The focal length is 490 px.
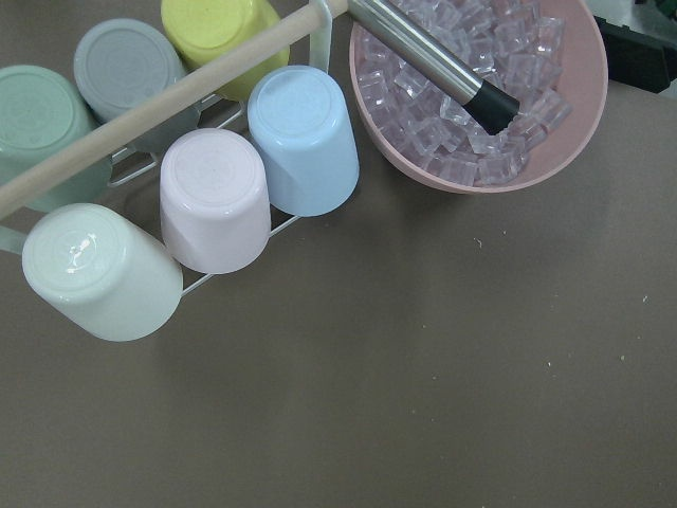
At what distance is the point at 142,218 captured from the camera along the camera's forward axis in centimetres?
42.1

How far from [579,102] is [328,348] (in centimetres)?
28.7

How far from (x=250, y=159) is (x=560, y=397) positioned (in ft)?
1.13

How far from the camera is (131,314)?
11.40 inches

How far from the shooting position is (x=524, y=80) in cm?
40.5

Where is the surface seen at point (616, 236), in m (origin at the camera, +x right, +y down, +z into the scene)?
(0.259, -0.019, 0.459)

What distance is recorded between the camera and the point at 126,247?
26.3 cm

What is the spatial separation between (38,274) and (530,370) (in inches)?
15.13

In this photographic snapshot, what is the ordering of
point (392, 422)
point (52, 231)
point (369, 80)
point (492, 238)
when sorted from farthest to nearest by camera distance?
point (492, 238), point (392, 422), point (369, 80), point (52, 231)

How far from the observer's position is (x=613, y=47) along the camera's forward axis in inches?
17.53

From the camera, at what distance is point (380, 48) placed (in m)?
0.39

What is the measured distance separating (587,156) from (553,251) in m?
0.10

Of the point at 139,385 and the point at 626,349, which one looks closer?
the point at 139,385

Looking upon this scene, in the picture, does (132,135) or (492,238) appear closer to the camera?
(132,135)

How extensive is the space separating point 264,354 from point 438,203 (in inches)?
7.99

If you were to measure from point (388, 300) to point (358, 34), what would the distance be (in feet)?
0.71

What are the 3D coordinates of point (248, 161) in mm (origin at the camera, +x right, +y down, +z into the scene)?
(-51, -54, 277)

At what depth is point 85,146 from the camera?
0.26 m

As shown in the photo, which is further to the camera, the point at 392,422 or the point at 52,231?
the point at 392,422

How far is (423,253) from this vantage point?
440 mm

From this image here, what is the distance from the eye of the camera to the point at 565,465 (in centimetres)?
43.1

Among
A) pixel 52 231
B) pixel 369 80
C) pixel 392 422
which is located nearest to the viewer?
pixel 52 231

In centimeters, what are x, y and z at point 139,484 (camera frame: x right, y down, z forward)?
(-16.1, 18.3, 39.5)
